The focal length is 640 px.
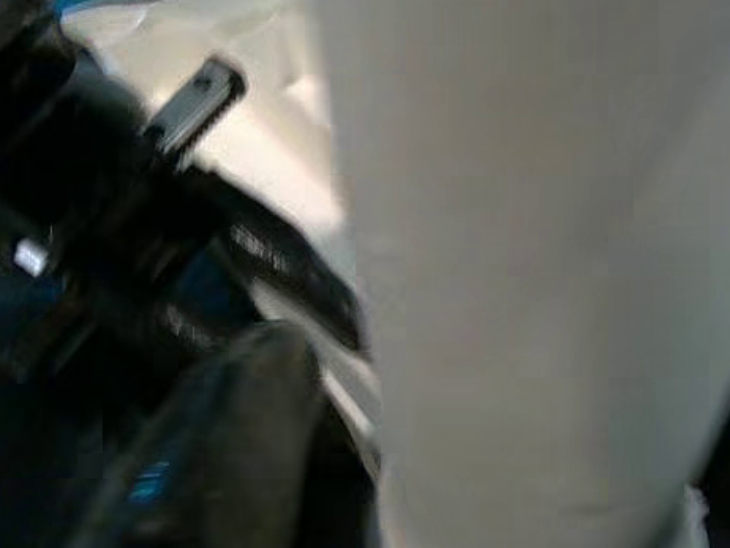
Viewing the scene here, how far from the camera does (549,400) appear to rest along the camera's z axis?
0.057 m

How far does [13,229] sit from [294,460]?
0.101 meters

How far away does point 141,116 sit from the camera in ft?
0.512

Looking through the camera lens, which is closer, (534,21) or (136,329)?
(534,21)

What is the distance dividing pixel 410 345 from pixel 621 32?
0.033 m

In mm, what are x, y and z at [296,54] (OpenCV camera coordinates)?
(-34, -110, 320)

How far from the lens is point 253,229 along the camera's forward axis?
0.170 meters

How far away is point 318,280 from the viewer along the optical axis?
168 millimetres

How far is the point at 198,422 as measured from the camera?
6.9 centimetres

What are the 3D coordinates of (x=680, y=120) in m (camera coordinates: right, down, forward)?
(0.025, -0.012, 0.048)

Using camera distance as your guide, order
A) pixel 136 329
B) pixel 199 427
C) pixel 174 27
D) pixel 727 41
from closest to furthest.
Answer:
pixel 727 41, pixel 199 427, pixel 136 329, pixel 174 27

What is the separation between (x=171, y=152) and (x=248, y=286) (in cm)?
3.8

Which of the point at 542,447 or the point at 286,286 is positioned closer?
the point at 542,447

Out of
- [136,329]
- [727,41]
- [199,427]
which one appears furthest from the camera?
[136,329]

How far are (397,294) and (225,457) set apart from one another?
2.5 cm

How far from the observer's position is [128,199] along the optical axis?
0.153 metres

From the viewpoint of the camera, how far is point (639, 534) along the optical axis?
0.211ft

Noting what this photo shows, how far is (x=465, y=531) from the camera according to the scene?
68 millimetres

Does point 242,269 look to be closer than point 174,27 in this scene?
Yes

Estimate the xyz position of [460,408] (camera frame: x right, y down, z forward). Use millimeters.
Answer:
(9, 13, 62)

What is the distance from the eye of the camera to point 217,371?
0.076 meters

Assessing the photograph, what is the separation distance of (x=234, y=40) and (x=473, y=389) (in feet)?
0.979
